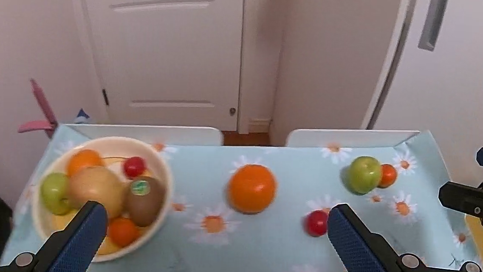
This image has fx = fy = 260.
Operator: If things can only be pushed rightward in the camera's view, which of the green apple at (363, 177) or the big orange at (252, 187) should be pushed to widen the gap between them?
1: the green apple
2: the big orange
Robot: 1
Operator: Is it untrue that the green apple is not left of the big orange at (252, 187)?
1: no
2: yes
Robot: 1
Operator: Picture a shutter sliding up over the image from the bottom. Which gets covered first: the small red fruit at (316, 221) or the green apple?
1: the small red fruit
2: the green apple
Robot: 1
